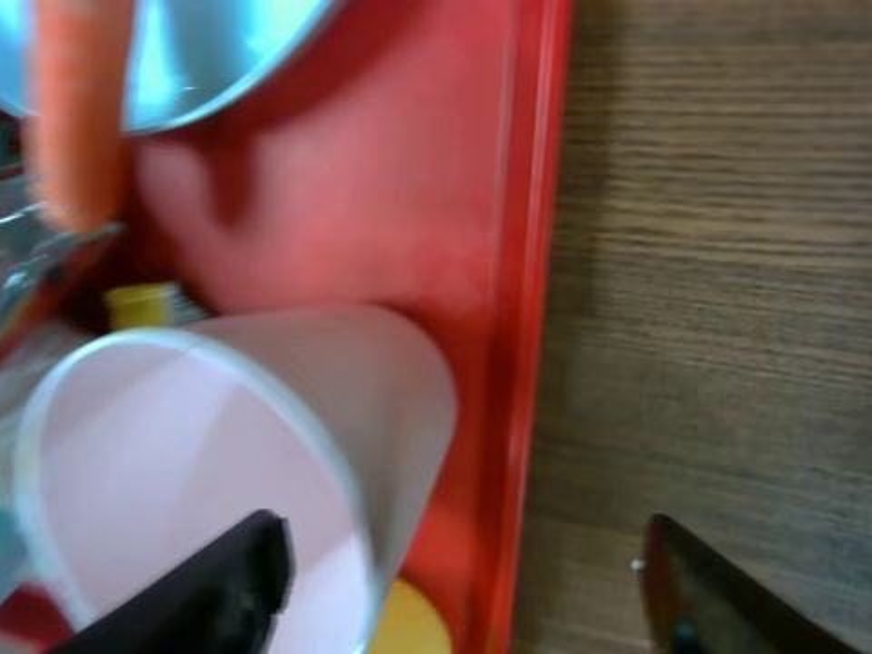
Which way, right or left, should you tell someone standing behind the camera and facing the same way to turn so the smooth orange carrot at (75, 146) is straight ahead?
Left.
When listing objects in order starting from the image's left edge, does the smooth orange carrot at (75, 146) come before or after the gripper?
Before.
